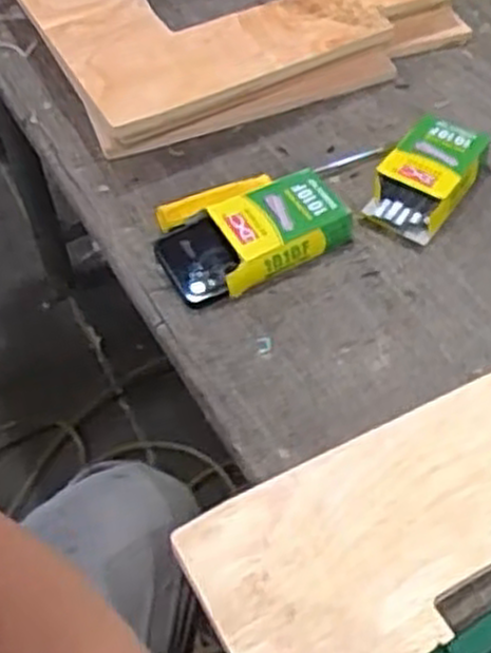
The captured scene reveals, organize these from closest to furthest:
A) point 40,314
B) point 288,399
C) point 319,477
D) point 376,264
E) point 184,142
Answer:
point 319,477 → point 288,399 → point 376,264 → point 184,142 → point 40,314

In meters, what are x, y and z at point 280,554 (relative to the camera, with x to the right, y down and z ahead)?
(0.024, 0.144, 0.569)

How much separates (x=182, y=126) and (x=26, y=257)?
0.71 meters

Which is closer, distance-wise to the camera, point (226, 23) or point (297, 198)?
point (297, 198)

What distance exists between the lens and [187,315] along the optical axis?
0.71m

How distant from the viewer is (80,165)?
33.02 inches

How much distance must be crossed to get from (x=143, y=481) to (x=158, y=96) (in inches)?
13.93

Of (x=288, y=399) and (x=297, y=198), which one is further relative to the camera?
(x=297, y=198)

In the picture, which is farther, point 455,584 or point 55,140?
point 55,140

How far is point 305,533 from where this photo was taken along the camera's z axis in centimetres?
57.7

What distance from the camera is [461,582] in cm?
55.5

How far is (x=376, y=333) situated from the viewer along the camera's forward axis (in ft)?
2.28

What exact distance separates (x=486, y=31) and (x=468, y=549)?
682mm

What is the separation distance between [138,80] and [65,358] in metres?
0.62

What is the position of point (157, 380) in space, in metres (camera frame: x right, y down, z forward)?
(-0.131, 0.076, 1.321)

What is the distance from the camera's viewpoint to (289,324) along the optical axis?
703mm

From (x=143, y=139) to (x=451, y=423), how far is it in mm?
409

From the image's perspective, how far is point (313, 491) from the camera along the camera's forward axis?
593 mm

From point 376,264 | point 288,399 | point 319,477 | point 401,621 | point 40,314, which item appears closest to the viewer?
point 401,621

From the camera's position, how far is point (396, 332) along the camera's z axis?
0.70m

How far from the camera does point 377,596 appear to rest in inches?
21.68

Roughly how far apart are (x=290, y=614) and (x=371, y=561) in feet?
0.20

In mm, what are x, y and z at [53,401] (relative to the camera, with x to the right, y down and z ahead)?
(-283, 104, 1310)
